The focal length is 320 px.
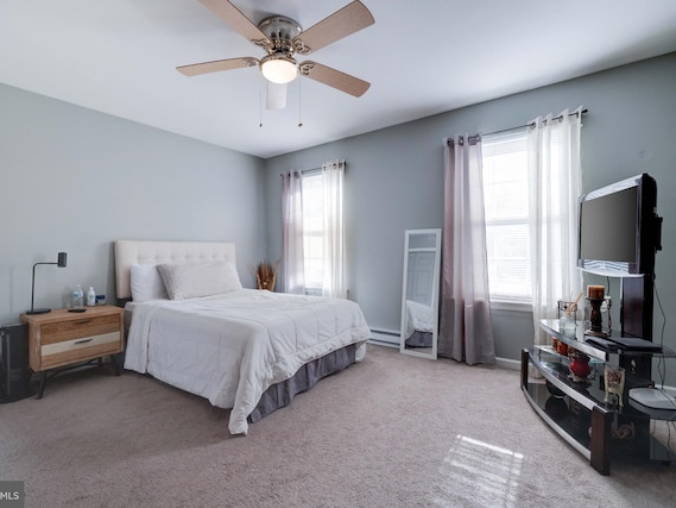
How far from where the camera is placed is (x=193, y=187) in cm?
404

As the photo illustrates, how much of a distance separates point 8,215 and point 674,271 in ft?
17.7

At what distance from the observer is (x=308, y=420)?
7.06 ft

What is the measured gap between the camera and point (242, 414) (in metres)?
1.94

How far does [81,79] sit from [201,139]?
1575 mm

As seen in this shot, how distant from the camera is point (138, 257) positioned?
11.1 feet

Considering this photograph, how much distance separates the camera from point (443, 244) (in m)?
3.52

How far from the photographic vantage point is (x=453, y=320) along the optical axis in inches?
135

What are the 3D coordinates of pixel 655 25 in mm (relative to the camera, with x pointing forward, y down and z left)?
(2260, -1530, -2120)

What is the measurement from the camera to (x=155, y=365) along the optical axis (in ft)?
8.66

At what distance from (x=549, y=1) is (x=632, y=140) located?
1.45 m

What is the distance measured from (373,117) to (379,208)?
1056mm

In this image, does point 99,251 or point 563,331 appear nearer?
point 563,331

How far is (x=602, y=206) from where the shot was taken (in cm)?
231

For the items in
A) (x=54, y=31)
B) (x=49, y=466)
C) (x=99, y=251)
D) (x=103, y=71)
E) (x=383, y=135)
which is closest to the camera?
(x=49, y=466)

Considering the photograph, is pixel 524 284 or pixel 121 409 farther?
pixel 524 284

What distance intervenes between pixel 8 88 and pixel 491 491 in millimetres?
4527

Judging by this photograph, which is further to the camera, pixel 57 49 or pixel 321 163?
pixel 321 163

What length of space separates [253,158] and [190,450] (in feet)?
13.4

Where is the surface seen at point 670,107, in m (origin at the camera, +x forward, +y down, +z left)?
(2.58, -1.12, -2.53)

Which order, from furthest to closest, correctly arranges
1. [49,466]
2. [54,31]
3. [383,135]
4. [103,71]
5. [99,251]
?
1. [383,135]
2. [99,251]
3. [103,71]
4. [54,31]
5. [49,466]

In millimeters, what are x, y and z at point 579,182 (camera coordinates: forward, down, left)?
(2827, -605, -2039)

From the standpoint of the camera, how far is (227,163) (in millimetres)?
4494
